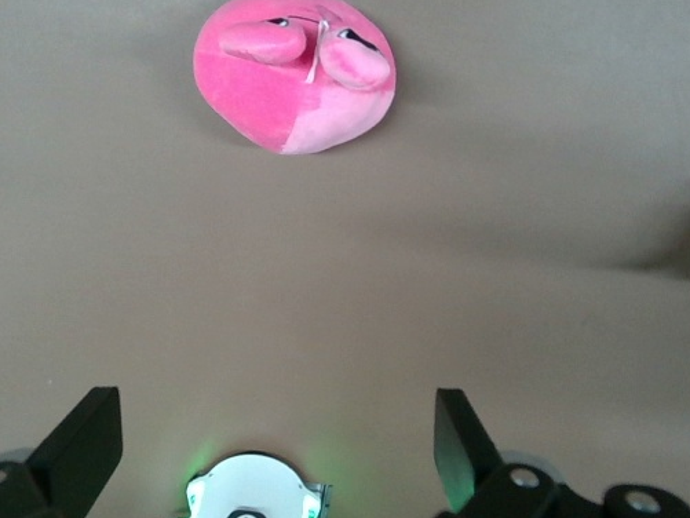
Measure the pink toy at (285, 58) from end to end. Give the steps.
Actual size ≈ 16.4 cm
Edge pixels: (229, 1), (361, 134)
Apparent size = √((361 - 229)² + (134 - 1)²) = 187 px
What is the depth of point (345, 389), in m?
0.671
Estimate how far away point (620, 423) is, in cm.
66.8
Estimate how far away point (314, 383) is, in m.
0.670
